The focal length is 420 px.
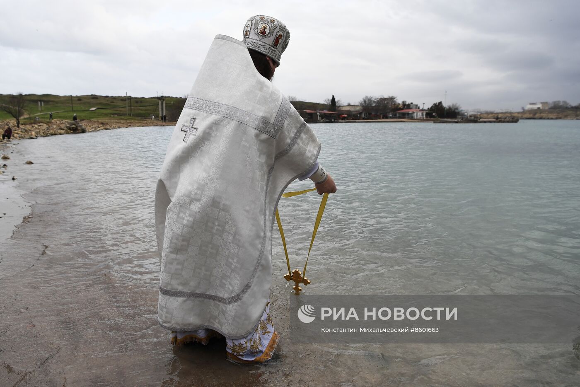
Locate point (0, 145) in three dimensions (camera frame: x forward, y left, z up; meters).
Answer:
(21.08, 14.42, 2.38)

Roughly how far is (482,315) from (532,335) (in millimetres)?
433

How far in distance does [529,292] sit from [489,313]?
3.17 feet

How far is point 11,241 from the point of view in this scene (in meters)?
5.09

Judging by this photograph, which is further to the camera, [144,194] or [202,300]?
[144,194]

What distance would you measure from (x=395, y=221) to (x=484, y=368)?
479cm

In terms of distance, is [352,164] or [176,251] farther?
[352,164]

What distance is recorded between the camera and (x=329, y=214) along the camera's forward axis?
811cm

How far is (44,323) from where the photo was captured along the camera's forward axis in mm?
3100

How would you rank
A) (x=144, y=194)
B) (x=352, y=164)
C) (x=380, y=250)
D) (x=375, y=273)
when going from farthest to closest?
(x=352, y=164)
(x=144, y=194)
(x=380, y=250)
(x=375, y=273)

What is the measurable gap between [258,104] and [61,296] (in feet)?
8.39

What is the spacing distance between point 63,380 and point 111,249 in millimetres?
2828

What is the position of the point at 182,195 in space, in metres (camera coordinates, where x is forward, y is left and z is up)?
(2.36, 0.60, -0.01)

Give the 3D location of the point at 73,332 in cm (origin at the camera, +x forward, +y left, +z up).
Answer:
(301, 154, -99)

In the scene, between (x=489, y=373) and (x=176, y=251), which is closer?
(x=176, y=251)

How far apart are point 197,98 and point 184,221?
711 mm

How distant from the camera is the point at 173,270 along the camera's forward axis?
7.98ft

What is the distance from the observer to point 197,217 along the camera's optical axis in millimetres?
2361

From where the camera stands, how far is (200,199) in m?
2.34

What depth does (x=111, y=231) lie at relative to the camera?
19.6 ft

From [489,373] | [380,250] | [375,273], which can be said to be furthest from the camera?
[380,250]

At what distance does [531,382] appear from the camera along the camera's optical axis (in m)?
2.90

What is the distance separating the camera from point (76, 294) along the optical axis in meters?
3.68
